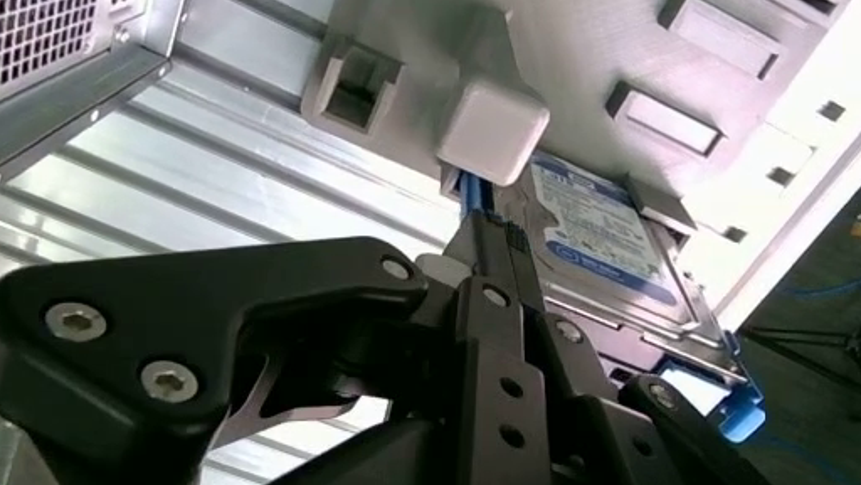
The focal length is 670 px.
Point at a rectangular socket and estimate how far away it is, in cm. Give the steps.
Pixel: (695, 19)
Endpoints: (667, 5), (773, 63)
Span in the image = sqrt((773 - 667)**2 + (63 - 5)**2) = 121 px
Actual span ~ 5.9 cm
Distance from the camera = focal length * actual span / span in the image = 670 * 5.9 / 121 = 32.7 cm
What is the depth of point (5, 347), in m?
0.069
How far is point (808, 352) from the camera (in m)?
1.356
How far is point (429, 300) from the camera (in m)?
0.123
